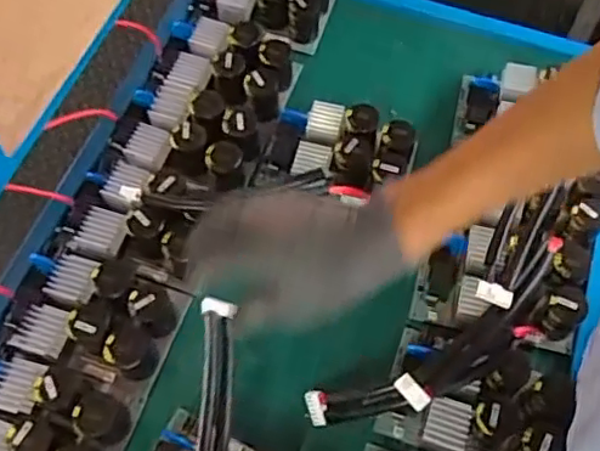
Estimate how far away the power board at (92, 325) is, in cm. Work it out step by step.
Endpoints: (26, 282), (174, 329)
Actual size ~ 14.0 cm
Size in pixels = sqrt((174 - 26)**2 + (329 - 282)**2) = 155 px
Focal length ~ 680 px
Depth = focal length * actual size / size in pixels = 680 * 14.0 / 155 = 61.4 cm
